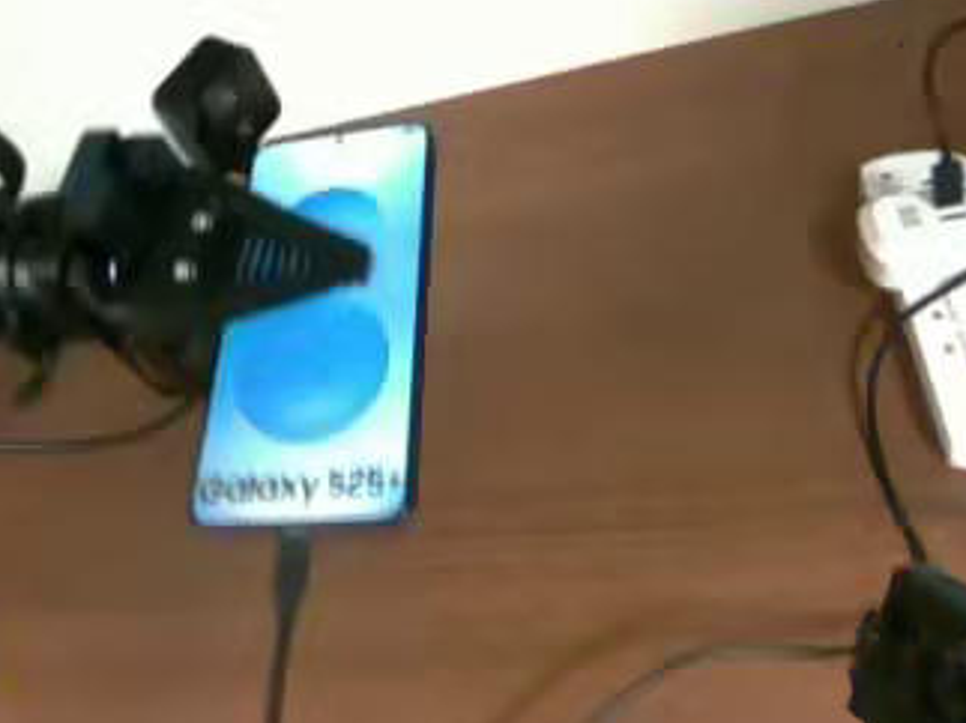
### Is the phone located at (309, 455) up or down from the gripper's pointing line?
Down

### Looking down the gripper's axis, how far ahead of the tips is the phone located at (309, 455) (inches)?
Around 7.2 in

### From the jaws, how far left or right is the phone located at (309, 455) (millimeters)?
Left by 35 mm

